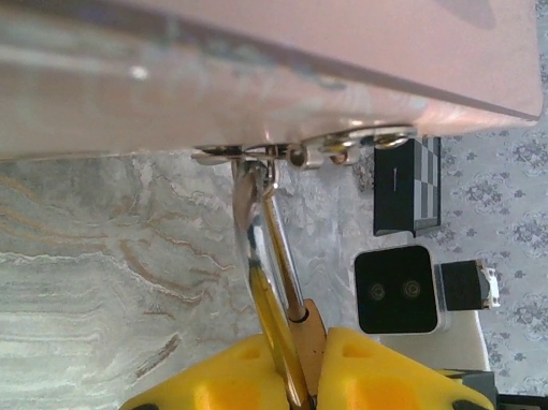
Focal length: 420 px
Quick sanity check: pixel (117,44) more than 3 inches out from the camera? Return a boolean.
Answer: False
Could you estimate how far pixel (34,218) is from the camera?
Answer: The depth of pixel (34,218) is 4.9 inches.
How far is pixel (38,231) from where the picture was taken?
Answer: The distance between the lens and pixel (38,231) is 4.9 inches.
